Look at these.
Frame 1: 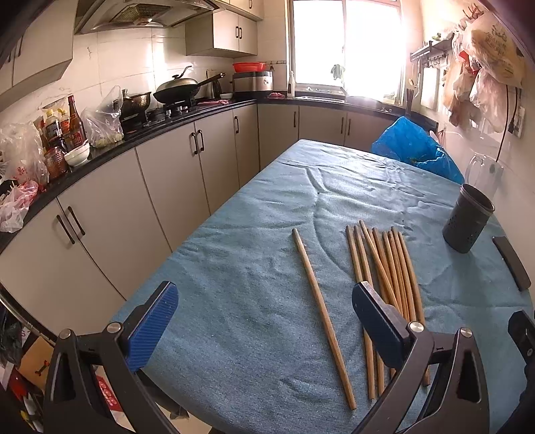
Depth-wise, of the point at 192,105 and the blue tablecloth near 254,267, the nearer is the blue tablecloth near 254,267.
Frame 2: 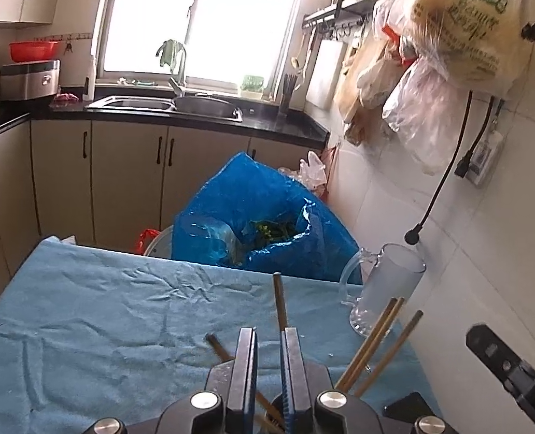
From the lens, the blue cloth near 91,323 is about 39 cm away.
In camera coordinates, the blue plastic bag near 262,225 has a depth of 87 cm.
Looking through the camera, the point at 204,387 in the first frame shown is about 13 cm away.
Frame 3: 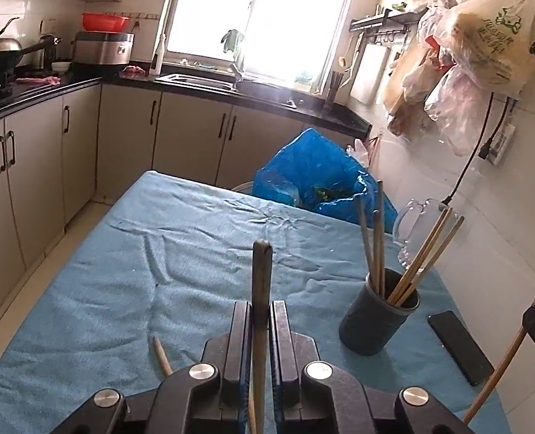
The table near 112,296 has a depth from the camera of 35 cm.
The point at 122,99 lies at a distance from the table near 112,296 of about 142 cm.
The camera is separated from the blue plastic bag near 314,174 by 96 cm.
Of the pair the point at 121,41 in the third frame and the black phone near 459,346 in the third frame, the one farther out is the point at 121,41 in the third frame.
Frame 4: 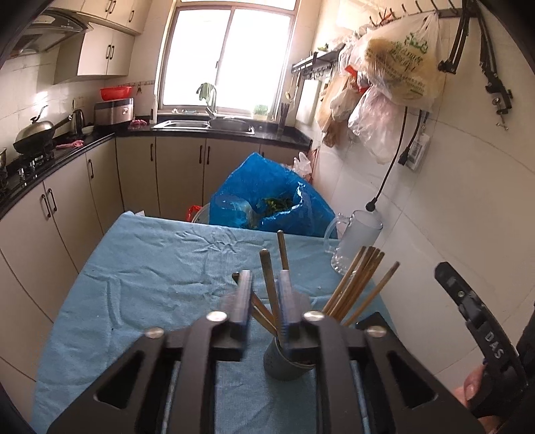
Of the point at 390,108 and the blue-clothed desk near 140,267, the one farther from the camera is the point at 390,108.
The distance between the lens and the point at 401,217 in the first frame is 32 cm.
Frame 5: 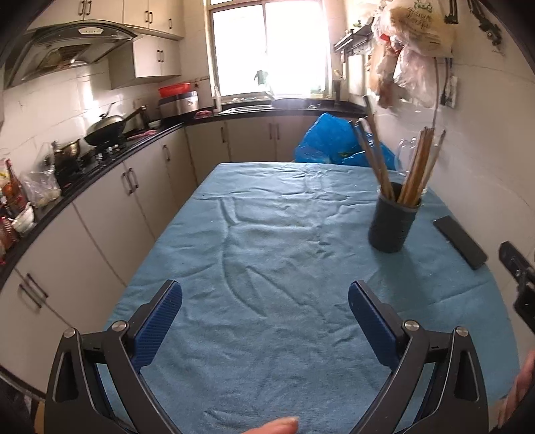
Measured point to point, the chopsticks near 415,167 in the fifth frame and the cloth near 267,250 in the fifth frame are 30 cm apart.
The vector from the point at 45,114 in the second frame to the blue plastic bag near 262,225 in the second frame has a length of 122 cm.
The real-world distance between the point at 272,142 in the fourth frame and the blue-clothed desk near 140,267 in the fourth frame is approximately 118 cm.
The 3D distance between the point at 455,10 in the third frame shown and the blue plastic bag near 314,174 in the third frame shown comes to 65 cm.
